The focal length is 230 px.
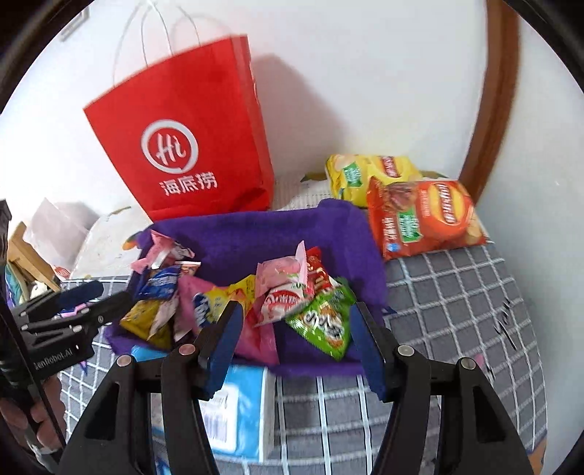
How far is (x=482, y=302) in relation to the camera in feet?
0.74

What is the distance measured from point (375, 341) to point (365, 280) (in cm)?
16.5

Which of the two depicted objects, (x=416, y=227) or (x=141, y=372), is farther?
(x=416, y=227)

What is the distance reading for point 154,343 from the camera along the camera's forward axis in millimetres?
209

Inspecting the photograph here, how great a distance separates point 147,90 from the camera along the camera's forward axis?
6.49 inches

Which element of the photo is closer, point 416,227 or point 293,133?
point 416,227

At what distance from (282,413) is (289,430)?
0.02 metres

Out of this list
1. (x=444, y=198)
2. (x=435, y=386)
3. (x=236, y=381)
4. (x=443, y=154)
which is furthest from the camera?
(x=443, y=154)

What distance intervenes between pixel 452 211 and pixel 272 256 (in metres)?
0.27

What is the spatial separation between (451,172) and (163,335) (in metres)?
0.66

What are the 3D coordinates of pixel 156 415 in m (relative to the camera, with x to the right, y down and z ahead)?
(-0.132, 0.158, 0.137)

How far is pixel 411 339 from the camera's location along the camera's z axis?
21.8cm

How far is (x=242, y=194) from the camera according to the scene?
0.31 m

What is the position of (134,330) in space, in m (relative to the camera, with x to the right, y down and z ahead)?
(-0.188, 0.095, 0.198)

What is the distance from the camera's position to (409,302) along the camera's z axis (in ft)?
0.80

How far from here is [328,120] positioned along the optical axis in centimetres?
34.8

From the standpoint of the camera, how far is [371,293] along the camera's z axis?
221 millimetres

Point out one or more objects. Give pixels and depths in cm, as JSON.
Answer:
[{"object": "red paper bag", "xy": [190, 146], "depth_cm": 23.8}, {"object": "blue packet", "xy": [161, 283], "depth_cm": 22.5}, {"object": "pink-and-white packet", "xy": [281, 283], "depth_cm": 24.4}, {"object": "green packet", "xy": [325, 318], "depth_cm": 21.7}, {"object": "orange chip bag", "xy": [423, 216], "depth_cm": 26.6}, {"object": "yellow chip bag", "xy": [369, 174], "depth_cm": 32.4}]
